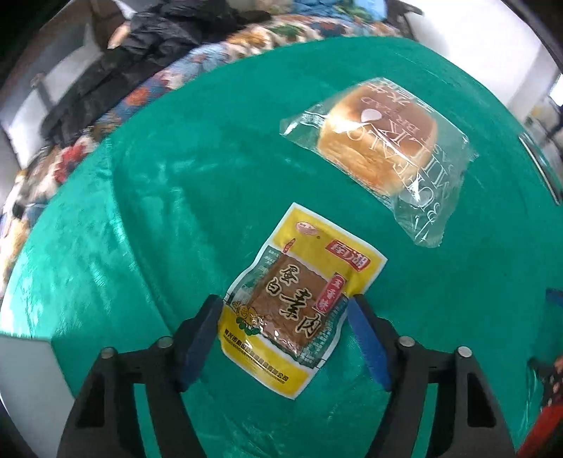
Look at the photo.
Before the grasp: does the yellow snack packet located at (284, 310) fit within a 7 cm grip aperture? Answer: Yes.
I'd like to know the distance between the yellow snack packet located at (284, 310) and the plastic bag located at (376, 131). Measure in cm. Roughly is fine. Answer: 11 cm.
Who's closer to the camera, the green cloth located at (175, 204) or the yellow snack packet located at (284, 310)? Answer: The yellow snack packet.
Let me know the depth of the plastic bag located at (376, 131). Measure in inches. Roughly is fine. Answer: 4 in.
